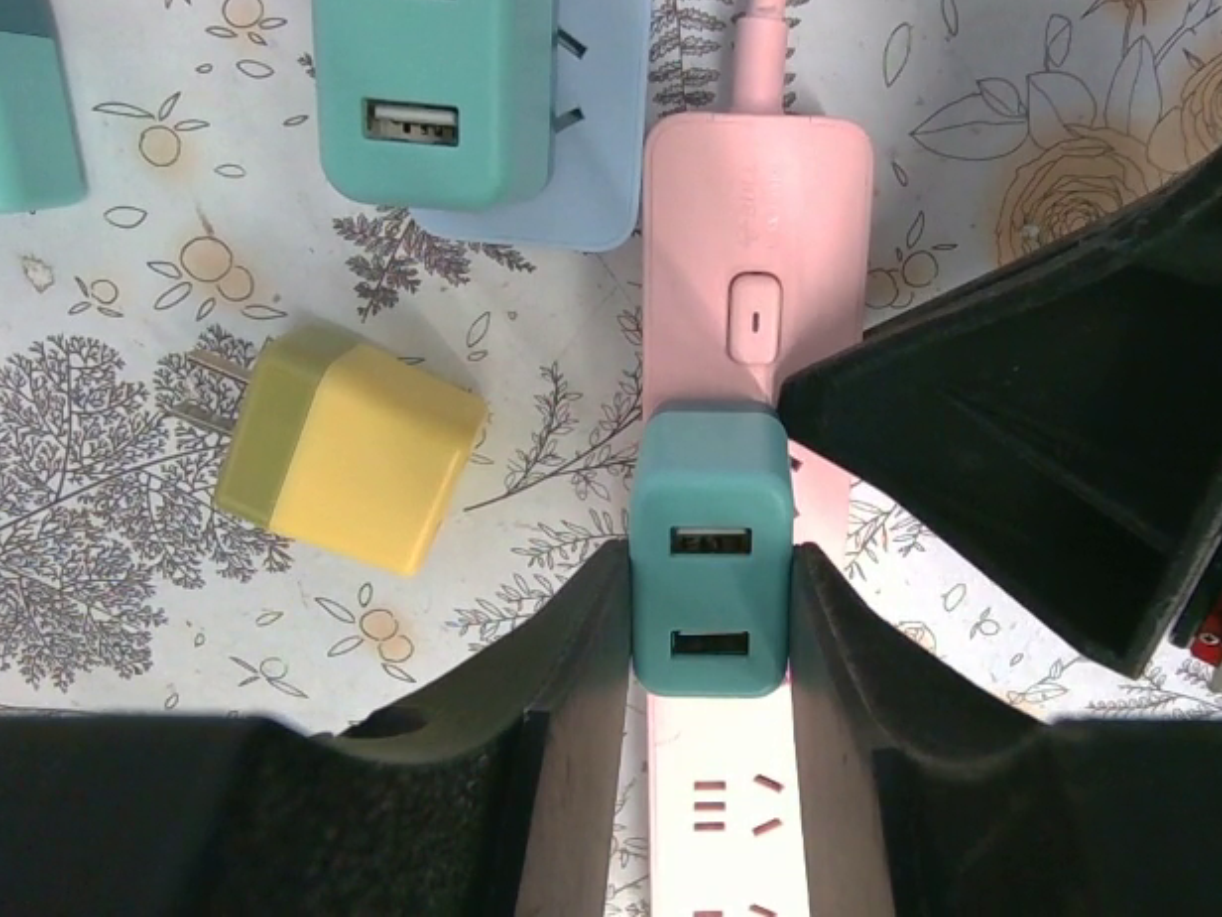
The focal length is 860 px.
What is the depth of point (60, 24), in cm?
17.0
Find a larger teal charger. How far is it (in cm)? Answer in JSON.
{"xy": [433, 74], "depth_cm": 11.0}
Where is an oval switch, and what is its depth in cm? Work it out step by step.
Position in the image: (754, 316)
Edge pixels: (754, 274), (754, 366)
Span in pixels = 366 - 274 = 92 px
Physical span ≈ 1.8 cm
Distance from the camera = focal length × physical span / span in pixels = 860 × 1.8 / 92 = 16.8 cm
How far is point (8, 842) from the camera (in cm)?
3.1
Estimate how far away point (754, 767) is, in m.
0.206
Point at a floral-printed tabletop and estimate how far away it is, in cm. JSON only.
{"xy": [60, 481], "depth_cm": 20.1}
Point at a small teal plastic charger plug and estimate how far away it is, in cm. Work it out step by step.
Position in the image: (713, 550)
Edge pixels: (712, 409), (712, 695)
Span in pixels = 695 - 409 = 286 px
Physical span ≈ 4.8 cm
Distance from the camera = focal length × physical span / span in pixels = 860 × 4.8 / 286 = 14.4 cm
